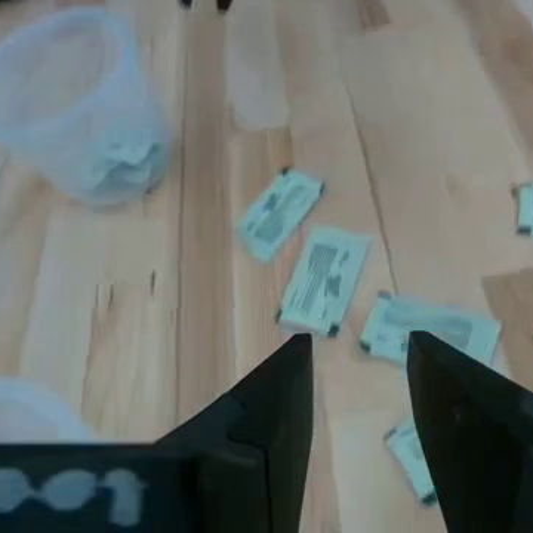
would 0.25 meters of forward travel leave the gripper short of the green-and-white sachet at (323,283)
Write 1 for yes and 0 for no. 0
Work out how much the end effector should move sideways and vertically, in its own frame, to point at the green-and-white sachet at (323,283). 0.009 meters left / 0.040 meters down
